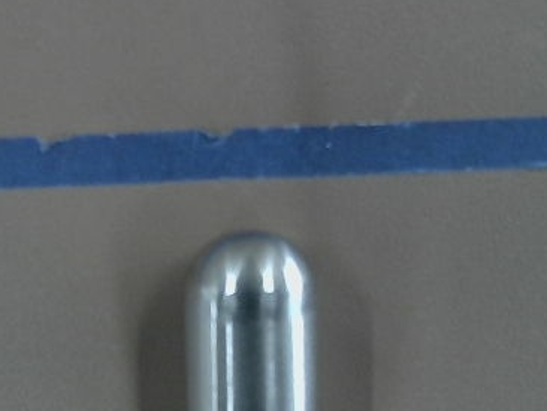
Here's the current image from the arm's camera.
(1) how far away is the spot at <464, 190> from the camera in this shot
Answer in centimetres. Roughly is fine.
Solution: 14 centimetres
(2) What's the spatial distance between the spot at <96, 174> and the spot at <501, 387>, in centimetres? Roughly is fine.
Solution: 9 centimetres
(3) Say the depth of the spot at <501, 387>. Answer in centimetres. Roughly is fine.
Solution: 15 centimetres
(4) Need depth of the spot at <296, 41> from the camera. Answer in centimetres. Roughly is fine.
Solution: 13 centimetres
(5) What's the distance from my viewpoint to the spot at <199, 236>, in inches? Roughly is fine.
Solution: 5 inches
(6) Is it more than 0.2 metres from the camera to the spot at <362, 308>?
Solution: No
